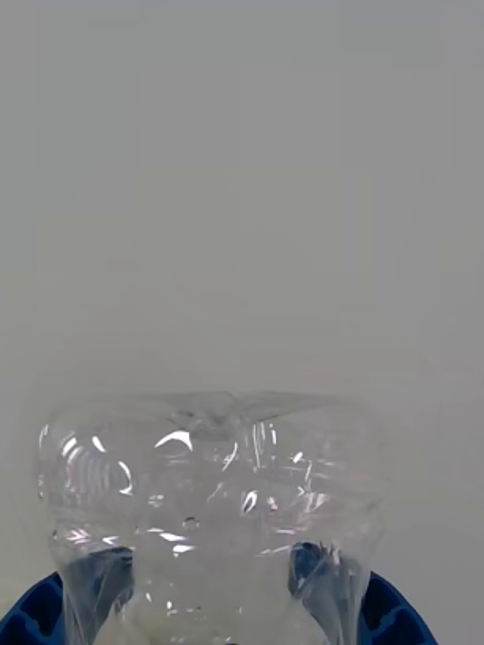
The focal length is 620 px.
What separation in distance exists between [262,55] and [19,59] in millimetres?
151

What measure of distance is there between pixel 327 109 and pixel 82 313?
0.180 m

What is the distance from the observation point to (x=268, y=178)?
0.323m

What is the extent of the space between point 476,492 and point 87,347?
23.3 centimetres

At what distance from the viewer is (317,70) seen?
12.20 inches

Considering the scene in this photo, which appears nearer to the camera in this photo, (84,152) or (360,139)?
(360,139)

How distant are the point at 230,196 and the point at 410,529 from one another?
0.196 m

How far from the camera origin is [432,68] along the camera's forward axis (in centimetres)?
29.6

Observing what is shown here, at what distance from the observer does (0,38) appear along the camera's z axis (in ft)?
1.218

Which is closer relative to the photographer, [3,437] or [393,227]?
[393,227]

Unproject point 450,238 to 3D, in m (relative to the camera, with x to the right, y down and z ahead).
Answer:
(0.097, -0.039, 0.301)

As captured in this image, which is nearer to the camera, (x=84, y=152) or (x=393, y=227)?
(x=393, y=227)

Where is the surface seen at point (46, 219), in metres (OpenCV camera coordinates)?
(-0.118, -0.062, 0.375)

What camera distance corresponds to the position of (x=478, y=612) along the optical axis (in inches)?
12.25

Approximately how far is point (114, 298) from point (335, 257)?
0.434 ft

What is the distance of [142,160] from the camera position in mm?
347

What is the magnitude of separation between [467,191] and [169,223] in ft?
0.498

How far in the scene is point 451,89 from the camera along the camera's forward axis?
295 mm

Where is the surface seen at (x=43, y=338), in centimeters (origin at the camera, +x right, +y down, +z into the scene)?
(-12.6, 1.0, 38.9)

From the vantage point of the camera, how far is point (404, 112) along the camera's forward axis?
0.985 feet

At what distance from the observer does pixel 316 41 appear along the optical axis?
309mm
